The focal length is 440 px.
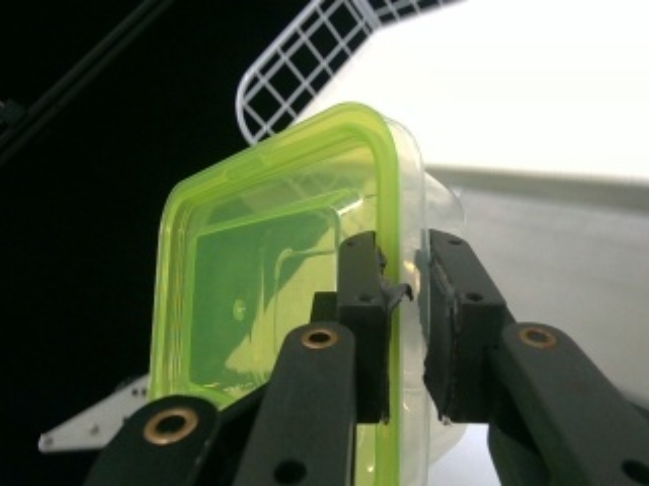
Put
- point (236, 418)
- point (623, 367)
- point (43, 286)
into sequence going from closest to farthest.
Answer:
point (236, 418) → point (623, 367) → point (43, 286)

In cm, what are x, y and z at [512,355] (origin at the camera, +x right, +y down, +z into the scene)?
(2.9, 1.7, 6.5)

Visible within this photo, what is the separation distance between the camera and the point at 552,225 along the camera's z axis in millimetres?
353

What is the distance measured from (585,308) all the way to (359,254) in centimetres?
26.1

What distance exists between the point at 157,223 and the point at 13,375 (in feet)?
1.557

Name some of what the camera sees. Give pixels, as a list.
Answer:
- container (268, 274)

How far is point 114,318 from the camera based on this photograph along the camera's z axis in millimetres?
1160

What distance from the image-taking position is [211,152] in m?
1.174

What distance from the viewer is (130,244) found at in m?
1.139

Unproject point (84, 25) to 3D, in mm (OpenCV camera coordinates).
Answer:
(-509, -465, 980)

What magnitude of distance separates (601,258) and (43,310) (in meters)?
1.166

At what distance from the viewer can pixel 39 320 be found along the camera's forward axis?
108.7 centimetres

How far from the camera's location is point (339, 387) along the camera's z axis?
0.200 ft

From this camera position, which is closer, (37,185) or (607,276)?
(607,276)

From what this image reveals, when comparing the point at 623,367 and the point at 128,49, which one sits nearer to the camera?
the point at 623,367

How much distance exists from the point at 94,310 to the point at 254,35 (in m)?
0.802

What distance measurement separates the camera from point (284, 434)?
0.053 m

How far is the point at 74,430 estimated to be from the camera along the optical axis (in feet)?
1.040
